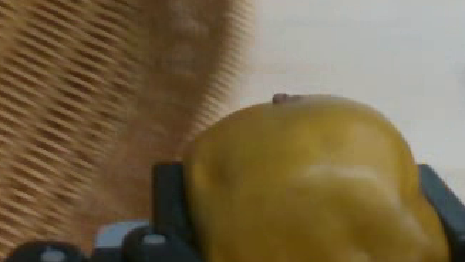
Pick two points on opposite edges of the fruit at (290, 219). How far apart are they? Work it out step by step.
Actual span ~ 4.2 cm
Endpoints: (194, 225), (434, 212)
Apparent span = sqrt((434 - 194)**2 + (225 - 212)**2) = 240 px
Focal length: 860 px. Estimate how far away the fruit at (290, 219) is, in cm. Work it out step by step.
Depth = focal length * actual span / apparent span = 860 * 4.2 / 240 = 15.1 cm
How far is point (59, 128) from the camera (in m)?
0.389
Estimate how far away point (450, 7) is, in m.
0.403
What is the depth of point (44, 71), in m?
0.397
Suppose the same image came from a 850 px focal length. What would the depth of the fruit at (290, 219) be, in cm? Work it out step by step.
Depth = focal length * actual span / apparent span = 850 * 4.2 / 240 = 14.9 cm
